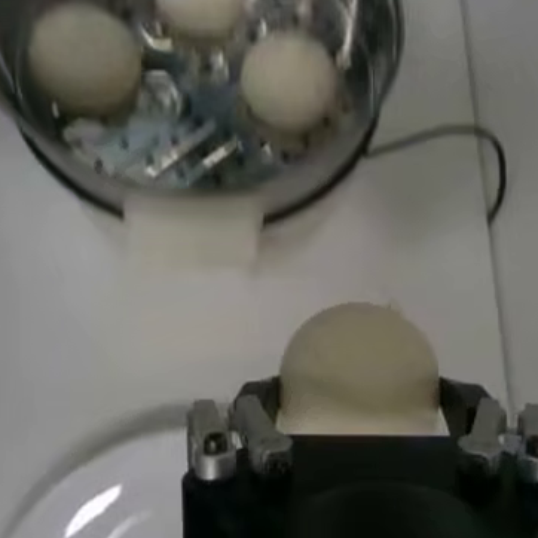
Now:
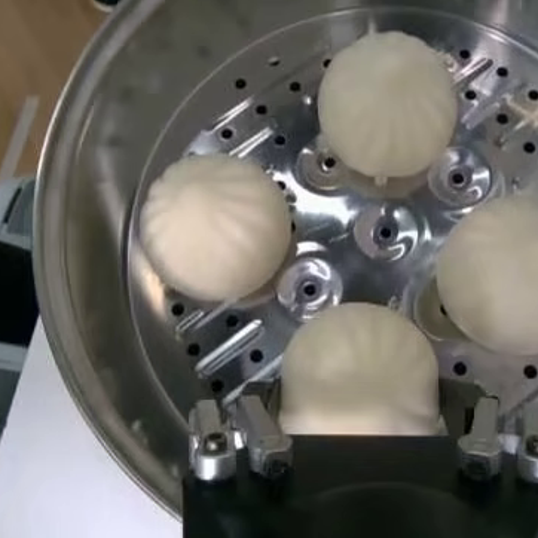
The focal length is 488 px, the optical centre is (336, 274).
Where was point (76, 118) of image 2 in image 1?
out of view
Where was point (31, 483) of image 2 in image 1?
out of view
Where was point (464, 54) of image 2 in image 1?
out of view
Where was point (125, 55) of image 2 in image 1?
out of view
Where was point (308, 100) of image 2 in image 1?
out of view
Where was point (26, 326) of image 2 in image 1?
out of view
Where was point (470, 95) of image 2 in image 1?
out of view
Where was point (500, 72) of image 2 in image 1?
out of view
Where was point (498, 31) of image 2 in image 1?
out of view
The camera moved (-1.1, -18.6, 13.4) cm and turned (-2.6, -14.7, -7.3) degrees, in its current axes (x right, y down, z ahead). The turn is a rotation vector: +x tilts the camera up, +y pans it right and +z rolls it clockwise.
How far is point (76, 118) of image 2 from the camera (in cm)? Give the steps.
In image 1: out of view, so can't triangulate
Depth ≈ 21.7 cm
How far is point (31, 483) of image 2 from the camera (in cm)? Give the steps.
In image 1: out of view, so can't triangulate
Depth ≈ 38.3 cm
